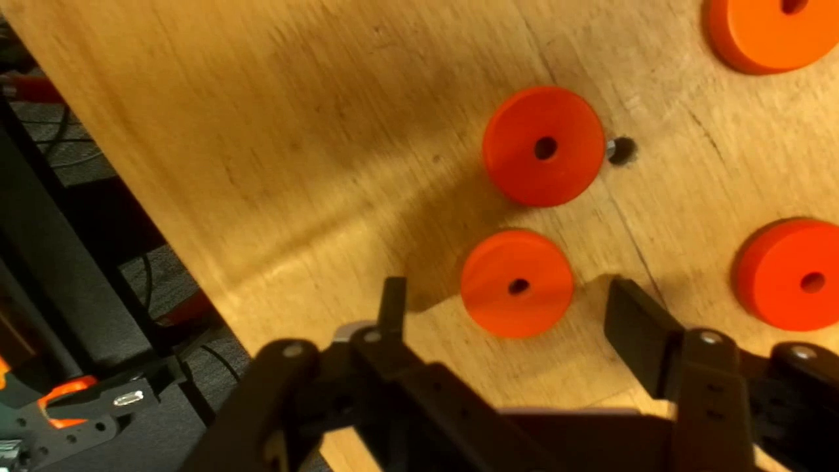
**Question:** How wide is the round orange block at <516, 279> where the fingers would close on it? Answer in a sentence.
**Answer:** The true width of the round orange block at <516, 279> is 4 cm.

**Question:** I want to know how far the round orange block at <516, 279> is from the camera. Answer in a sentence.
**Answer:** From the look of it, the round orange block at <516, 279> is 16 cm from the camera.

